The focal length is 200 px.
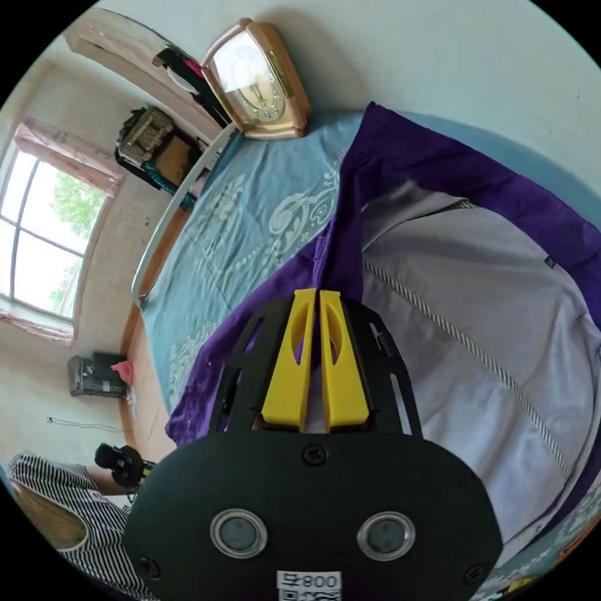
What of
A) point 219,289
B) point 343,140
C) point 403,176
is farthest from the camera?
point 219,289

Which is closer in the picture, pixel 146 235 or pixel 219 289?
pixel 219 289

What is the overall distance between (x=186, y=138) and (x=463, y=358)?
8.194ft

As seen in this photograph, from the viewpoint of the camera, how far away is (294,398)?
65 millimetres

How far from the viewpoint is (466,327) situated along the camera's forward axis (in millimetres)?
187

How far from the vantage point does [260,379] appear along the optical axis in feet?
0.232

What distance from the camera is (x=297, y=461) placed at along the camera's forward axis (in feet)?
0.143

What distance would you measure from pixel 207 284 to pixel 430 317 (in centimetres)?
51.0

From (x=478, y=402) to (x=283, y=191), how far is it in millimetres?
515

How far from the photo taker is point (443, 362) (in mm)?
194

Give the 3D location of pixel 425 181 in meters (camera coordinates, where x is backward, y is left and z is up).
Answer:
(-0.217, -0.168, 0.163)

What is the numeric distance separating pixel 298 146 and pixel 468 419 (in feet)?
2.086

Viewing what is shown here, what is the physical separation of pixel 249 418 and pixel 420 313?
22.7 cm

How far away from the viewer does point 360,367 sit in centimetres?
7.4

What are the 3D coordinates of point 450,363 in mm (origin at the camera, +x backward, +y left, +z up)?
(-190, -171, -74)

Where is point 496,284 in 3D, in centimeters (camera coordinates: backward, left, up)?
(-17.1, -23.1, 1.8)

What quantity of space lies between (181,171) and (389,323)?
238.7 cm

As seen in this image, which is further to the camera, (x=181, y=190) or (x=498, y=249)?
(x=181, y=190)

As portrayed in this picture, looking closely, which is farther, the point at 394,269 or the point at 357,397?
the point at 394,269

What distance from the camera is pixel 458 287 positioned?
20.0cm

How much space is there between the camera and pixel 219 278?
1.595ft

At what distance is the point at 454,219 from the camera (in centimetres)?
20.0

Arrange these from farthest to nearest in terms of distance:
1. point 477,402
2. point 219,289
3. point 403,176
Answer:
point 219,289
point 403,176
point 477,402
